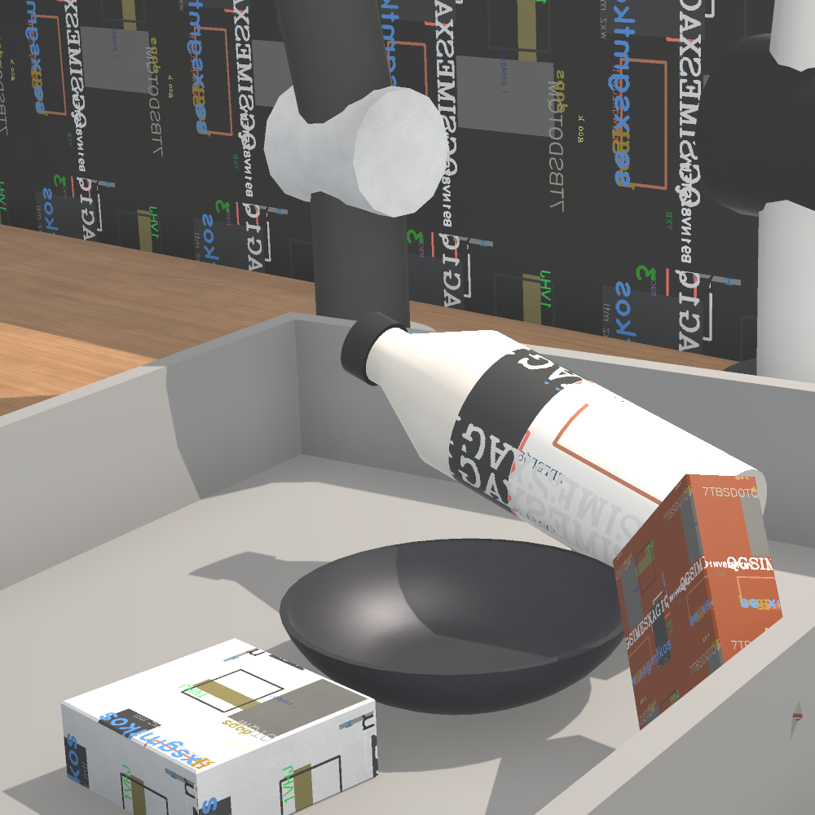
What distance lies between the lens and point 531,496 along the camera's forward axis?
826 mm

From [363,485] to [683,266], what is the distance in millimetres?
308

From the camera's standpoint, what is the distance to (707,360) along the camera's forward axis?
4.020 ft

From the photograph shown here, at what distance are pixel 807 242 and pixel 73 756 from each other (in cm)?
46.4

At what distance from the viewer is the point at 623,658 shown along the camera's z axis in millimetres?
807

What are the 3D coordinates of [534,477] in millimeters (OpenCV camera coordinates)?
(50, 28, 822)

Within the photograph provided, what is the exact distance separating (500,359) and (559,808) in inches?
13.09

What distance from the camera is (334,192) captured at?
43.98 inches

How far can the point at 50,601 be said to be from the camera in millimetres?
886

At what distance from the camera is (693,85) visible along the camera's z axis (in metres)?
1.20

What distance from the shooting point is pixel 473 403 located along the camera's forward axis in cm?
83.9

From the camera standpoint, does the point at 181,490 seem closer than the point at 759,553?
No

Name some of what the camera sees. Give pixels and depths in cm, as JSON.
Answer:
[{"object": "bowl", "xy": [456, 623], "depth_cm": 83.1}, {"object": "box", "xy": [221, 736], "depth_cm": 68.5}]

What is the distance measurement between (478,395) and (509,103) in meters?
0.49

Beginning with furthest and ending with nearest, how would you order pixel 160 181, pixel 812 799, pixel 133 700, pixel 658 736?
pixel 160 181, pixel 133 700, pixel 812 799, pixel 658 736

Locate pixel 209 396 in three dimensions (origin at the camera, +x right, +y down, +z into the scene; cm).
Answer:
(-9.6, -0.5, 100.1)

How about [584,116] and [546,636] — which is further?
[584,116]

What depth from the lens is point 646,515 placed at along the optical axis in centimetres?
79.4
